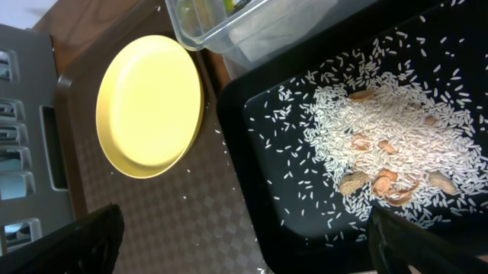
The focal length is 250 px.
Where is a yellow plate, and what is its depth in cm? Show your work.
Position in the image: (149, 103)
Edge pixels: (149, 36), (149, 176)
Apparent span = 176 − 36 = 140 px
Physical span ≈ 18.1 cm
Distance from the camera = focal length × physical span ÷ apparent span = 250 × 18.1 ÷ 140 = 32.3 cm
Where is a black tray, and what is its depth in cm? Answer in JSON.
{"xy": [297, 253], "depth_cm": 23.8}
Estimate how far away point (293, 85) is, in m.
0.248
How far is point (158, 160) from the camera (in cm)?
32.0
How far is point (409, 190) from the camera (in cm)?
19.9
